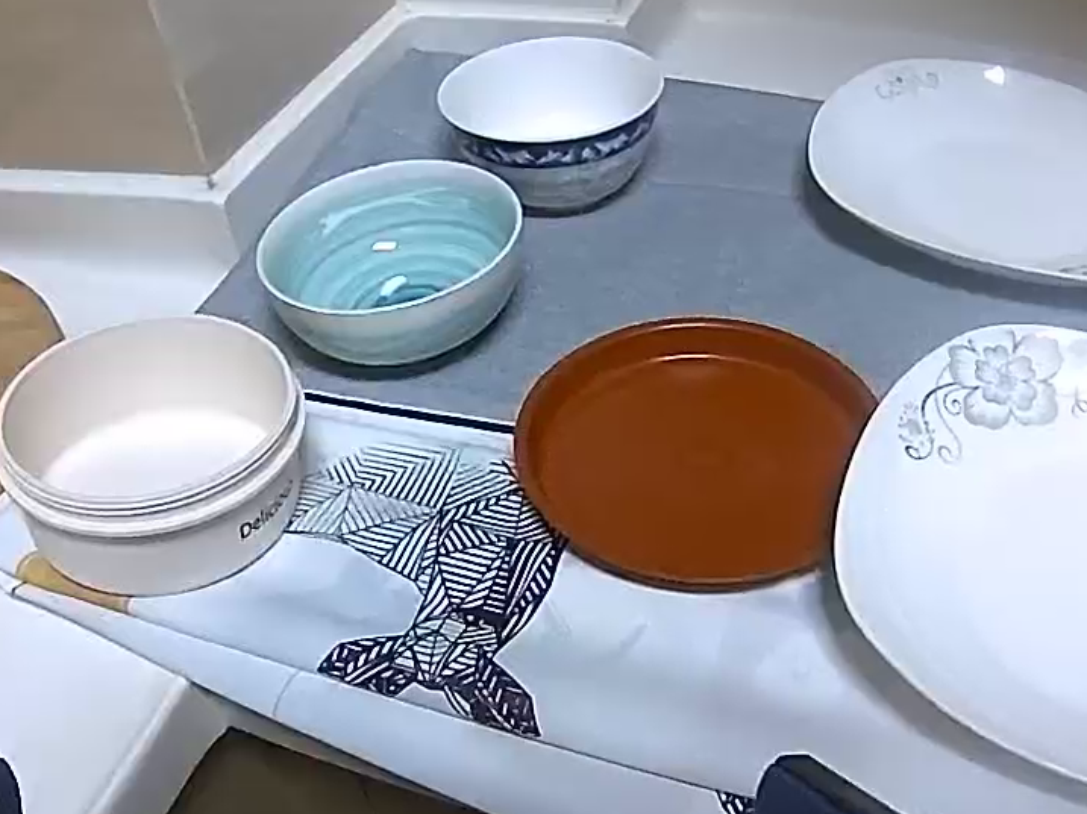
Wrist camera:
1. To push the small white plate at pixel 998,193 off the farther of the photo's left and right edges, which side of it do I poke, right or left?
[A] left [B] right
[B] right
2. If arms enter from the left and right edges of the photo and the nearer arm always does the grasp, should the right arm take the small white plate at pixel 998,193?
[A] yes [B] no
[A] yes
